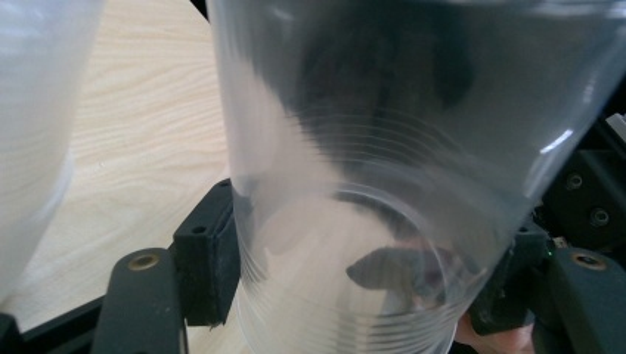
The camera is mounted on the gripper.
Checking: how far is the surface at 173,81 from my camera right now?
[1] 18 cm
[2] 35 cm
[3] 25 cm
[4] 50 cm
[2] 35 cm
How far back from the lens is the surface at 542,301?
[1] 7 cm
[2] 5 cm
[1] 7 cm
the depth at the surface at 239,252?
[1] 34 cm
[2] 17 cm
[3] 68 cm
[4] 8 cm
[4] 8 cm
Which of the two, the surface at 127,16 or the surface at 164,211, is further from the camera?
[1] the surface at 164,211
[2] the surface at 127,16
[2] the surface at 127,16
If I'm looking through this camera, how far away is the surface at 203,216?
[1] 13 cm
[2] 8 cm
[2] 8 cm
